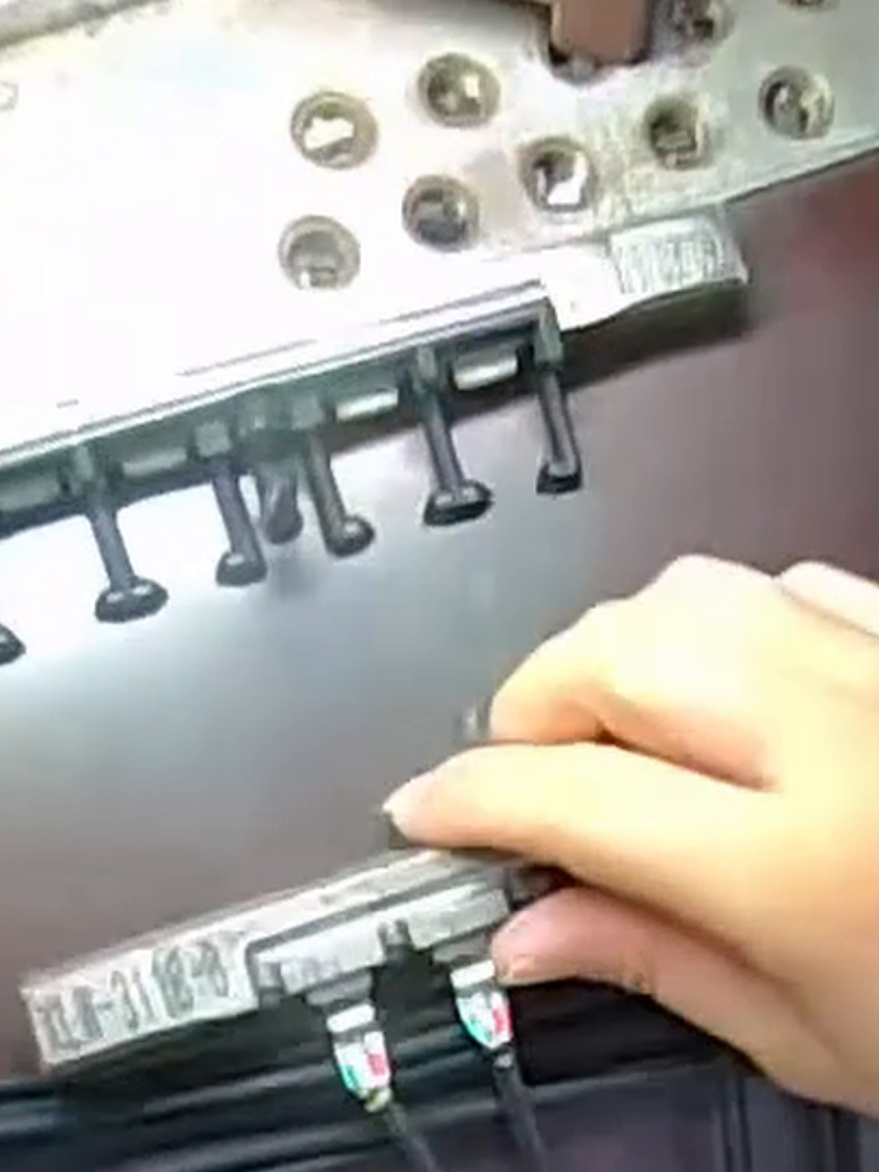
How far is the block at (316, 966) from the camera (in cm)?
26.6
